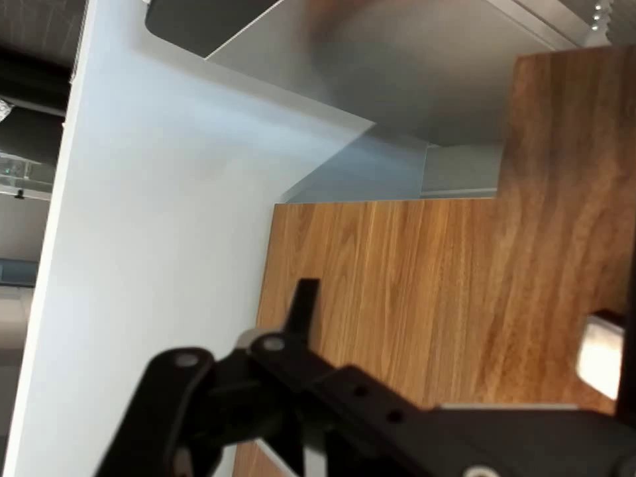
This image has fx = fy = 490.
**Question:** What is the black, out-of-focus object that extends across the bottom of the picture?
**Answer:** A gripper

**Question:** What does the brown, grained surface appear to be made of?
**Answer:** Wood or wood-effect laminate

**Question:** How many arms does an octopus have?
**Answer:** Eight

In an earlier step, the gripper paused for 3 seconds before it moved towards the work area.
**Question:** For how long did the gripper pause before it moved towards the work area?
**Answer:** 3 seconds

**Question:** Estimate how far the surface at (375, 26) lies from the wall panel located at (161, 166) in the physical scene. I need it in cm.
**Answer:** approximately 40.9 centimeters

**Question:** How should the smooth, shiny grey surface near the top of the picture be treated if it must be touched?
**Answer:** It should be touched gently, without dragging anything hard across it, to avoid scratches.

